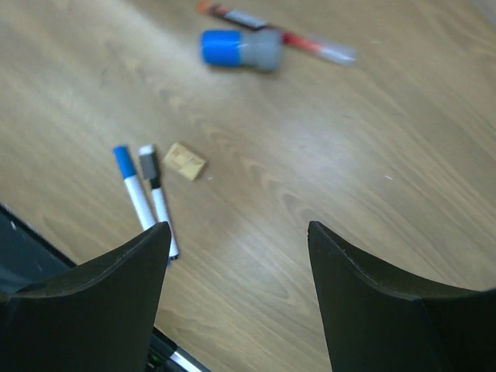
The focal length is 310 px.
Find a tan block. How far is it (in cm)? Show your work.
Location: (184, 162)
Edges: (168, 151), (200, 171)
Size in the image = √((200 − 168)² + (171 − 151)²) = 38 px
Real size ≈ 3.4 cm
Depth = focal length × real size ÷ size in the image = 310 × 3.4 ÷ 38 = 27.7 cm
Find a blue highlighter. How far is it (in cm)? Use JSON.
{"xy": [241, 48], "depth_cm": 24.5}
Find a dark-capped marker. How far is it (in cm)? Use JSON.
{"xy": [156, 198], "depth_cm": 28.4}
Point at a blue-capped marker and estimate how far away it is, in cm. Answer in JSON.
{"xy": [133, 190], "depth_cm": 28.2}
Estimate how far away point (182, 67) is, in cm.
27.4
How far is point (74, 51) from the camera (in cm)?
27.2
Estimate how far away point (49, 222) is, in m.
0.296
